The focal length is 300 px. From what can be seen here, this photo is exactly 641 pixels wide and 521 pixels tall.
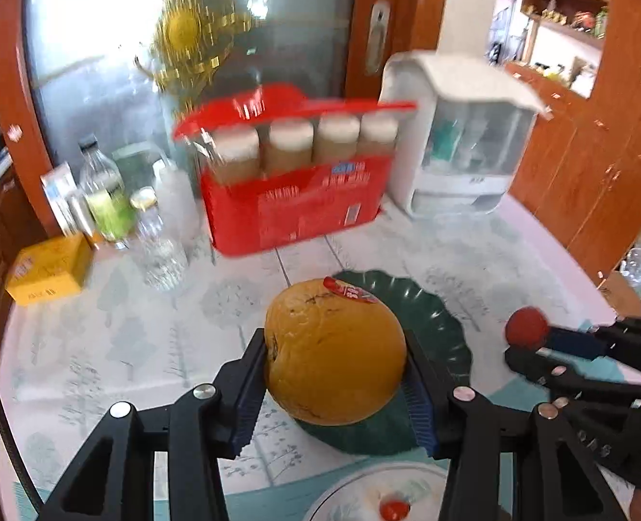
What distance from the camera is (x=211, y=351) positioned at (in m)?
0.33

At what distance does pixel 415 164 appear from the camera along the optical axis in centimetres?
44.2

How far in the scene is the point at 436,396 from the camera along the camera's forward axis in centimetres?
7.6

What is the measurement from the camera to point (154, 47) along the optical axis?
332mm

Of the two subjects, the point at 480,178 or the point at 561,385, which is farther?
the point at 480,178

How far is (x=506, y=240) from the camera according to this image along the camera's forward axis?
0.51m

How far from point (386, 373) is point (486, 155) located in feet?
1.66

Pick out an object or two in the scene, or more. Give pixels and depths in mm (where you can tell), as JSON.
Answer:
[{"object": "small red tomato", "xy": [394, 509], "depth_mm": 203}, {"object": "white patterned plate", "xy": [346, 498], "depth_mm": 227}, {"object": "yellow box", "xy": [50, 269]}, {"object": "dark green scalloped plate", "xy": [438, 315], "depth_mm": 364}, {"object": "large orange", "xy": [334, 358], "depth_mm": 90}]

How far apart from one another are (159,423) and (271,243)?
0.38m

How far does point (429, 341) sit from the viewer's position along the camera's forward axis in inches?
13.67

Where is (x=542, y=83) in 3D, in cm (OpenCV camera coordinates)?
(142.5, -115.6, 124.4)

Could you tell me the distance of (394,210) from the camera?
546 millimetres

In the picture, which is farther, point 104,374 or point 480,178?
point 480,178

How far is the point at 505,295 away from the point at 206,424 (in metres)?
0.48

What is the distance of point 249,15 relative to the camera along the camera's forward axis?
0.35m

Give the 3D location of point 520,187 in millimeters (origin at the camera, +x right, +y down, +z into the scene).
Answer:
(1437, -530, 1734)

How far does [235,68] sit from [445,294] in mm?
512
